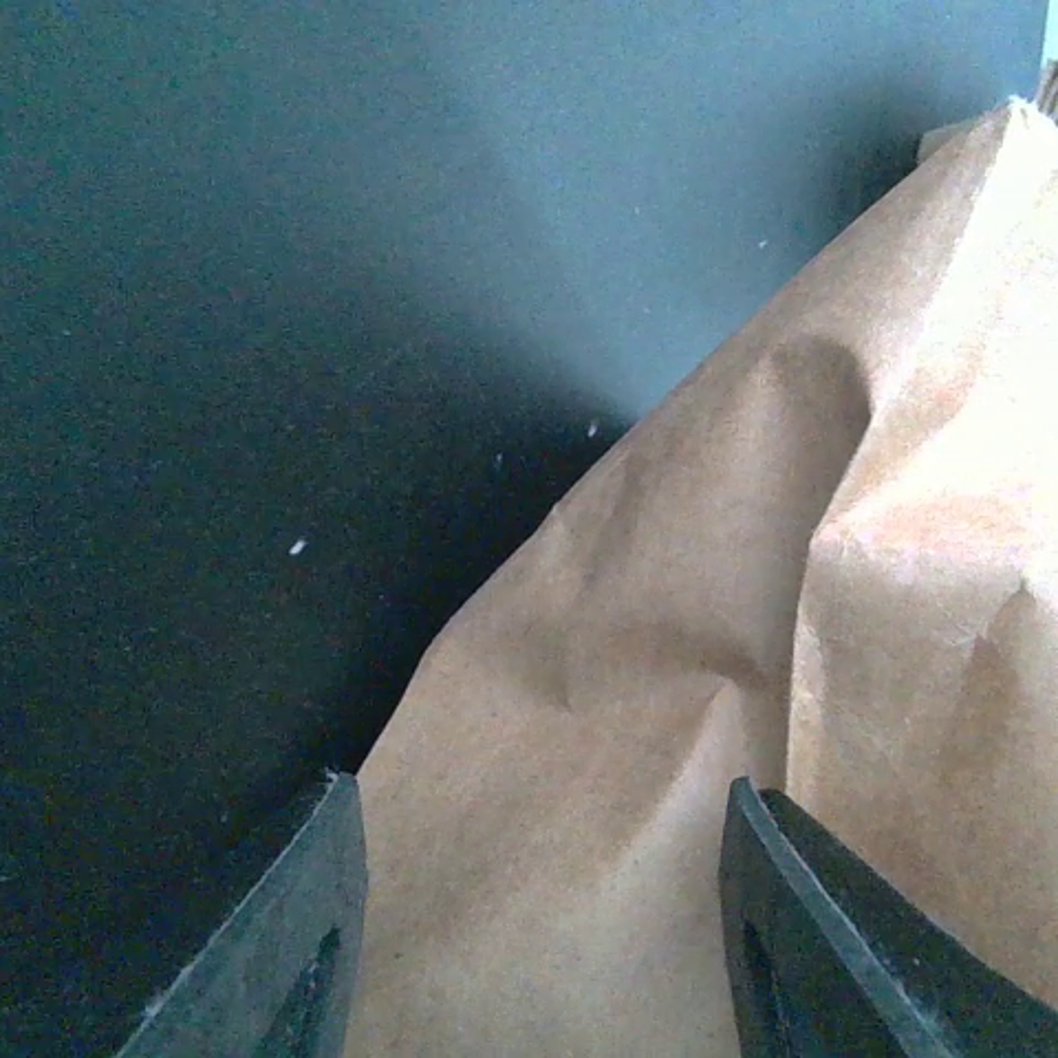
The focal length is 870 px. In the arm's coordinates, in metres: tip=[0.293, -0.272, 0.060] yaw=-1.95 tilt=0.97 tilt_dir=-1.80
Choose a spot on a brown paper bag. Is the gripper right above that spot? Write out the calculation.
Brown paper bag: pixel (907, 571)
Where the gripper would land: (247, 698)
Error right in the image ≈ 0.031 m
Error up in the image ≈ 0.027 m
Image right, in the arm's axes = (cos(yaw), sin(yaw)) = (cos(-1.95), sin(-1.95)) = (-0.370, -0.929)
Image up, in the arm's axes = (-sin(yaw), cos(yaw)) = (0.929, -0.370)
Move = error right × image right + error up × image up = 0.031 × (-0.370, -0.929) + 0.027 × (0.929, -0.370) = (0.014, -0.039) m
Goal = tip + move = (0.293, -0.272) + (0.014, -0.039) = (0.307, -0.311) m
Length of the move = √(0.014² + (-0.039)²) = 0.041 m
Lined up (within 0.02 m)? 0.041 ≥ 0.02, so no
